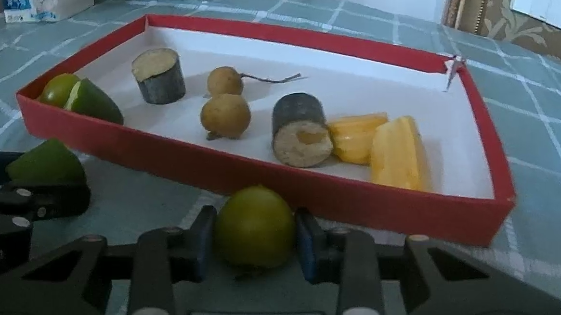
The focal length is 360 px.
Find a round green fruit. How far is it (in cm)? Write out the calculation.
Position in the image: (254, 226)
Edges: (251, 268), (259, 185)
Apparent span = sqrt((259 - 251)^2 + (268 - 185)^2) = 83 px
Physical span ≈ 3.1 cm
Depth = focal length * physical span / apparent span = 360 * 3.1 / 83 = 13.4 cm
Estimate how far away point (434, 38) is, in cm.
46.2
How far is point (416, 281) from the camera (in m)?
0.070
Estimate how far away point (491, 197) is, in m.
0.171
